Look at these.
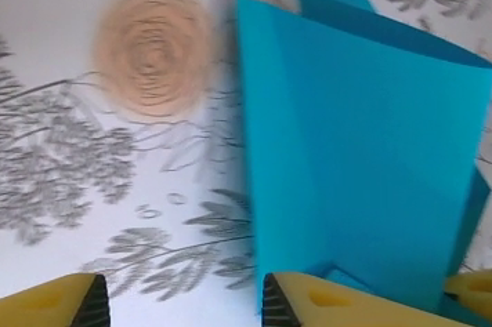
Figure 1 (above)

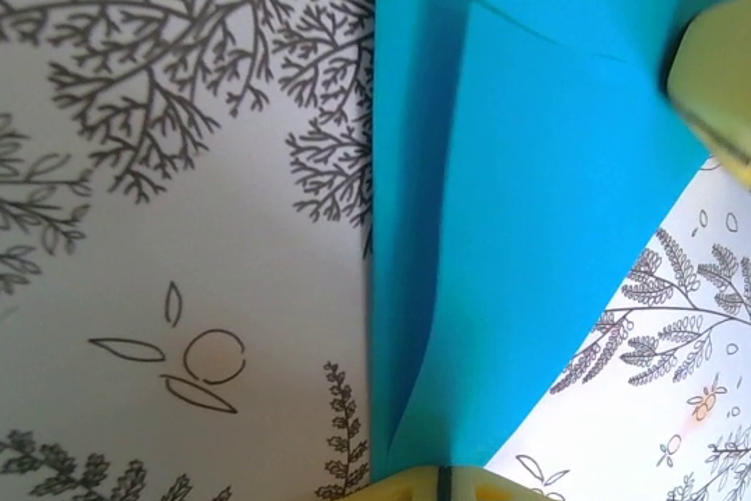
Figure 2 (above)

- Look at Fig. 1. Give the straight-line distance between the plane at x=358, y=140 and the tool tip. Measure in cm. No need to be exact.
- ~10 cm.
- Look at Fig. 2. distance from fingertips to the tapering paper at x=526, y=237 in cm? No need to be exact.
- ~5 cm.
